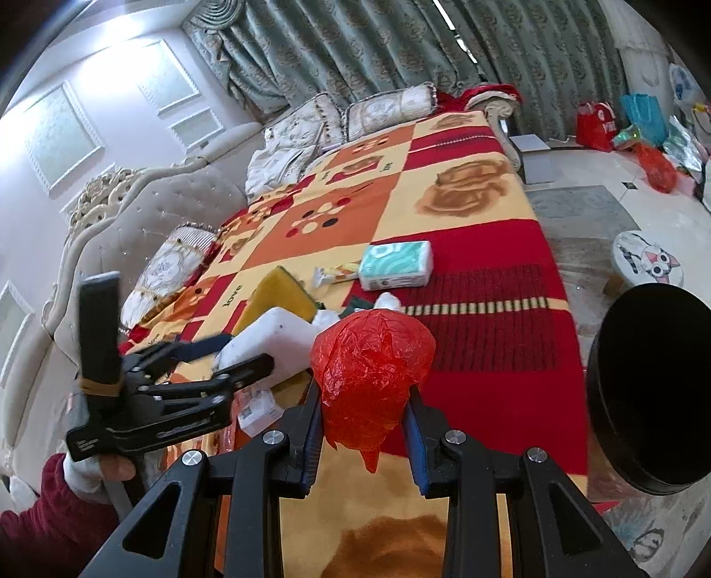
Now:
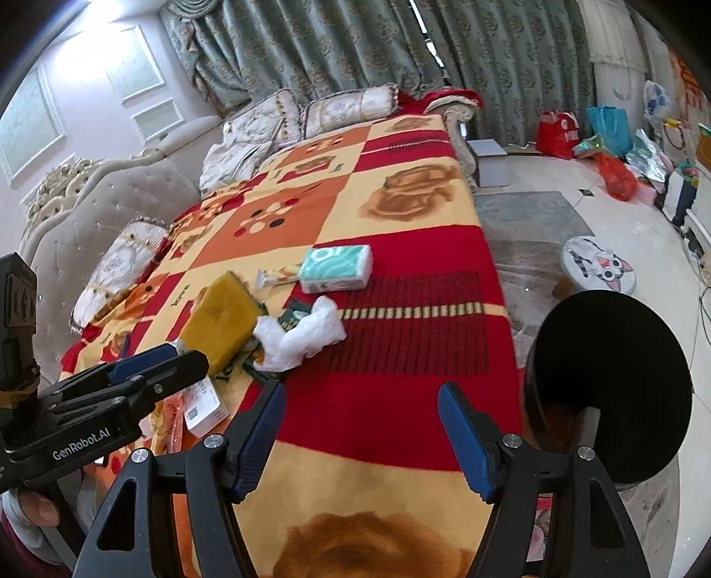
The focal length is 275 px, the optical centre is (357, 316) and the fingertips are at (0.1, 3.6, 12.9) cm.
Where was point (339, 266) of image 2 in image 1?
[400, 262]
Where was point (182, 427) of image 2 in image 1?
[236, 426]
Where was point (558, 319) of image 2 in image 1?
[619, 316]
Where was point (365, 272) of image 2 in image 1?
[427, 267]
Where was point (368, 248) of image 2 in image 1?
[428, 243]
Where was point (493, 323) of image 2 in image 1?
[558, 317]
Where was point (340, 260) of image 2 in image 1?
[401, 256]
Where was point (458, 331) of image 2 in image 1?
[524, 326]
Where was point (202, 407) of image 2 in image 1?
[257, 406]
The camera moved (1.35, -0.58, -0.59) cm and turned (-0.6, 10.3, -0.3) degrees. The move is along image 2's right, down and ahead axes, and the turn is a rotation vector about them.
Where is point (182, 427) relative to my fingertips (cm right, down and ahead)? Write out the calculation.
Same point in image 1: (236, 426)
Lens distortion: too large to triangulate
Depth ≈ 23.1 cm
Right of the camera ≈ -18.5 cm
Down from the camera ≈ 11.8 cm
From the fingertips = (right, down, depth) − fingertips = (-18.5, 11.8, 23.1) − (0.1, 3.6, 12.9) = (-18.6, 8.2, 10.2) cm
Would closing now pinch that exact spot? no
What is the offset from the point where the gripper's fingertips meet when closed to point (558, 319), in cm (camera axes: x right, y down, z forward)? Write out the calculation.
Same point in image 1: (619, 316)
Lens distortion: too large to triangulate
Depth ≈ 21.7 cm
Right of the camera ≈ 19.7 cm
Down from the camera ≈ 0.3 cm
From the fingertips = (right, down, depth) − fingertips = (19.7, 0.3, 21.7) − (0.1, 3.6, 12.9) = (19.6, -3.3, 8.8) cm
Would closing now pinch that exact spot? no
